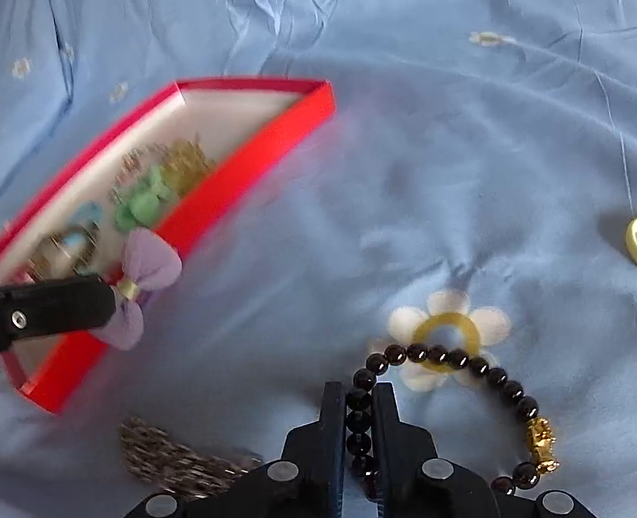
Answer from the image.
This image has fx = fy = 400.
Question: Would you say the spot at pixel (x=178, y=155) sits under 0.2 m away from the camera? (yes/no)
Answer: no

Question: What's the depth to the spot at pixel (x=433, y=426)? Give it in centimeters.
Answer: The spot at pixel (x=433, y=426) sits about 11.4 cm away.

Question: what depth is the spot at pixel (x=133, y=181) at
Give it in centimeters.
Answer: Approximately 30.3 cm.

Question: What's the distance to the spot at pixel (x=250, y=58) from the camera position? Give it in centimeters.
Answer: The depth is 45.3 cm.

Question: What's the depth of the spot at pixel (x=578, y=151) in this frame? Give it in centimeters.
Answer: Around 17.3 cm.

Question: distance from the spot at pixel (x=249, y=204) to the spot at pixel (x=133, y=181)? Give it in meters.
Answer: I get 0.138 m.

